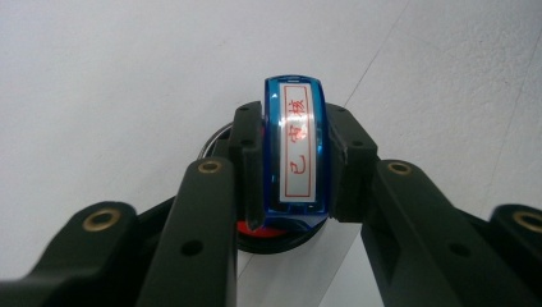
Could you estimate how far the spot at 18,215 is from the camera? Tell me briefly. Roughly 13.0 centimetres.
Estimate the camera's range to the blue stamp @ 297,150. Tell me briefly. Its depth is about 9.7 centimetres.
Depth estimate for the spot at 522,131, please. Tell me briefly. That's 16.6 centimetres.
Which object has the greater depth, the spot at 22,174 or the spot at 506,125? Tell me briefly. the spot at 506,125
